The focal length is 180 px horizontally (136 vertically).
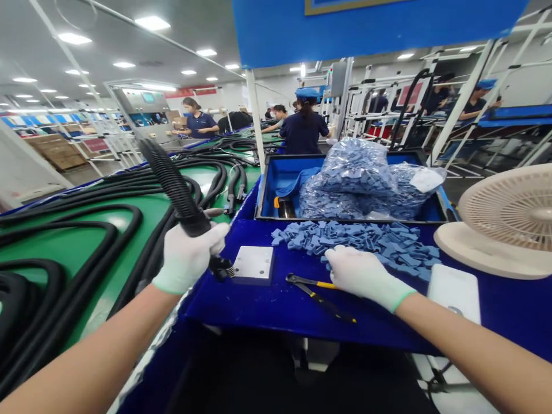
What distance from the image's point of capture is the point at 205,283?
436mm

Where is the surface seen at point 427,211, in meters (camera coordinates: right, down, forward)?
(0.558, 0.022, 0.688)

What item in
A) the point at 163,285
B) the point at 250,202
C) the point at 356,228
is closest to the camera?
the point at 163,285

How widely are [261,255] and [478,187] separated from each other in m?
0.492

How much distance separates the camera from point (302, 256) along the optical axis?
498mm

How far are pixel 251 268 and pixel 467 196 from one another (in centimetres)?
51.0

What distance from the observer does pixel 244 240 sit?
55.6 cm

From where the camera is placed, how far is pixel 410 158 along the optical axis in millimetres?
792

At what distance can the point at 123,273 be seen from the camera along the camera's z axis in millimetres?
576

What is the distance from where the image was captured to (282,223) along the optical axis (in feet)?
2.077

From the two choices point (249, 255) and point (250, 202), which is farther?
point (250, 202)

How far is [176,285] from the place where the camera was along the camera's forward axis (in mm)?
260

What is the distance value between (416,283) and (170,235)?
515 mm

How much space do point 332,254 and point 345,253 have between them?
2.8 centimetres

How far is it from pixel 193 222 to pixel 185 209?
2.8 centimetres

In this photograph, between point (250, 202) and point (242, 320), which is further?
point (250, 202)

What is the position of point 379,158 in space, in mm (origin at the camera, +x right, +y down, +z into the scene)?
(338, -208, 606)

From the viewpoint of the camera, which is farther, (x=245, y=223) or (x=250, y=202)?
(x=250, y=202)

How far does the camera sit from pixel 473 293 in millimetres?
366

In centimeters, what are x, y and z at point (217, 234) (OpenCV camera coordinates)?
(-9.2, 5.7, 28.1)

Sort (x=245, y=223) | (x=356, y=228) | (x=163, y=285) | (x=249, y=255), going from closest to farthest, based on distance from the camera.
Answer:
(x=163, y=285) → (x=249, y=255) → (x=356, y=228) → (x=245, y=223)

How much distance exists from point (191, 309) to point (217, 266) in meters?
0.168

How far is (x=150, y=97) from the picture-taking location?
2424mm
